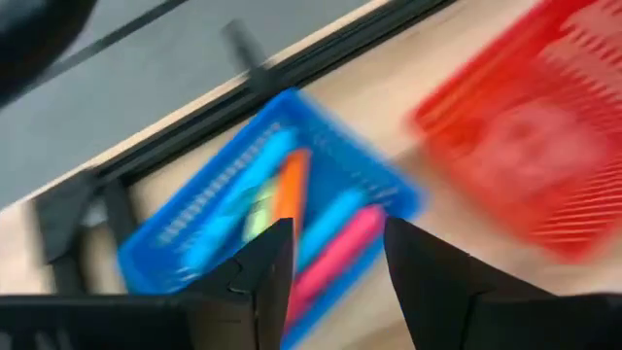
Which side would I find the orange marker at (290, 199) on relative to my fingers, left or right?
Left.
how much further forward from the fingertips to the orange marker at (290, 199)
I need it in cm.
Roughly 10.0 centimeters.
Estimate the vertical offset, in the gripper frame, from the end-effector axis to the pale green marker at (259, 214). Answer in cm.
Down 4.1 centimeters.
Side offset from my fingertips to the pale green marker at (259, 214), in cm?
Left 4.6 centimeters.
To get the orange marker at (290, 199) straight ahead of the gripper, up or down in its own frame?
Down.
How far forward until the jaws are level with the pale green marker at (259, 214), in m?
Roughly 0.096 meters.
